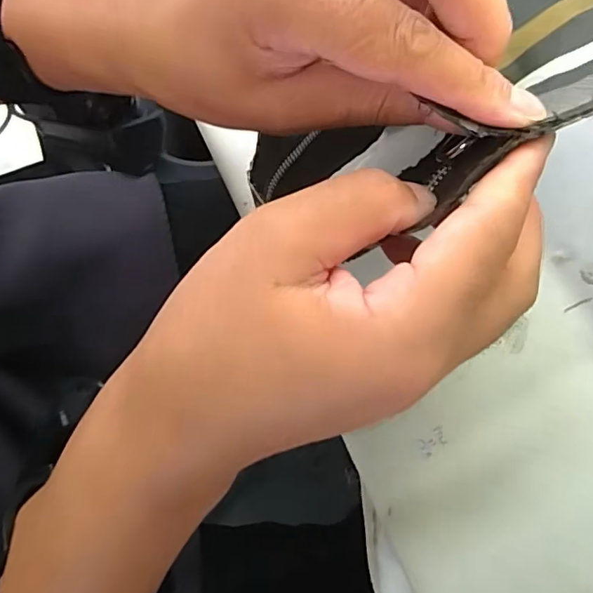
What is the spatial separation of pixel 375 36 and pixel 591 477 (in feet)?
0.731

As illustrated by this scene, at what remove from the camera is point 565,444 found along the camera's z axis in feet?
0.822

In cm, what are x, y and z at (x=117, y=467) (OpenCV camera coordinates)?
(-5.1, 4.8, 16.2)

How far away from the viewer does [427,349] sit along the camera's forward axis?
13.4cm

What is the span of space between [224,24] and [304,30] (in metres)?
0.026

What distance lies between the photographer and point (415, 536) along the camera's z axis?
0.813ft

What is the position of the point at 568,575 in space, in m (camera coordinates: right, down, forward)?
(0.119, 0.120, 0.237)

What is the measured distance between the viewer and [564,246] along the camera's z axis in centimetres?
27.6

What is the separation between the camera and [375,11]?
0.132 metres

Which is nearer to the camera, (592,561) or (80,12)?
(80,12)

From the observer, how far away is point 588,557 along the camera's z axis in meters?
0.238

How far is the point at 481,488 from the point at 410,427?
40 mm

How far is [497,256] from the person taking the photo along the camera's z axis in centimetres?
14.1

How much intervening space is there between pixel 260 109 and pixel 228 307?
73mm

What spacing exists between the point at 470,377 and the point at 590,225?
0.111 meters

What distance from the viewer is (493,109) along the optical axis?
14.8cm

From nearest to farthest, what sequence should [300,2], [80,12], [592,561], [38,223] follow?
[300,2]
[80,12]
[592,561]
[38,223]

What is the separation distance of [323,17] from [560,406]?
0.712 ft

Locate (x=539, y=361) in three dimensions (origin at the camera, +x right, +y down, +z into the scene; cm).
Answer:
(12.4, 3.1, 26.4)

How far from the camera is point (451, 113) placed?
0.504ft

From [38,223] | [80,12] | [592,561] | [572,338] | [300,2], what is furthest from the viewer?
[38,223]

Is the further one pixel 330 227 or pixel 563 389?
pixel 563 389
